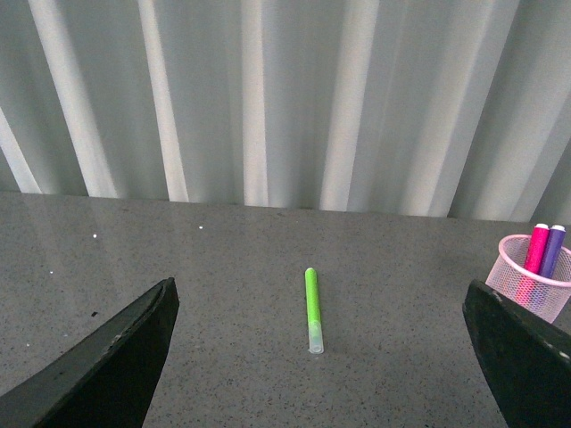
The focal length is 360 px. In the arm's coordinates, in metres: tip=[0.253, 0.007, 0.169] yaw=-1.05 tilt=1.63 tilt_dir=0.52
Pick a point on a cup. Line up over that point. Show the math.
Cup: at (531, 287)
Going straight down, the gripper lands: below the picture
Gap right in the picture ≈ 0.268 m
Gap up in the picture ≈ 0.232 m
Picture right, in the arm's axes = (cos(yaw), sin(yaw)) = (cos(-1.05), sin(-1.05)) = (0.498, -0.867)
Picture up, in the arm's axes = (-sin(yaw), cos(yaw)) = (0.867, 0.498)
Move = gap right × picture right + gap up × picture up = 0.268 × (0.498, -0.867) + 0.232 × (0.867, 0.498) = (0.335, -0.117) m
Target = tip + move = (0.253, 0.007) + (0.335, -0.117) = (0.588, -0.110) m
Distance to move = √(0.335² + (-0.117)²) = 0.355 m
Lined up already (within 0.02 m)? 0.355 ≥ 0.02, so no
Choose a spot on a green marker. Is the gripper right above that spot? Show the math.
Green marker: at (312, 297)
Going straight down, the gripper lands: below the picture
Gap right in the picture ≈ 0.034 m
Gap up in the picture ≈ 0.286 m
Picture right, in the arm's axes = (cos(yaw), sin(yaw)) = (cos(-1.05), sin(-1.05)) = (0.498, -0.867)
Picture up, in the arm's axes = (-sin(yaw), cos(yaw)) = (0.867, 0.498)
Move = gap right × picture right + gap up × picture up = 0.034 × (0.498, -0.867) + 0.286 × (0.867, 0.498) = (0.265, 0.113) m
Target = tip + move = (0.253, 0.007) + (0.265, 0.113) = (0.518, 0.120) m
Distance to move = √(0.265² + 0.113²) = 0.288 m
Lined up (within 0.02 m)? 0.288 ≥ 0.02, so no
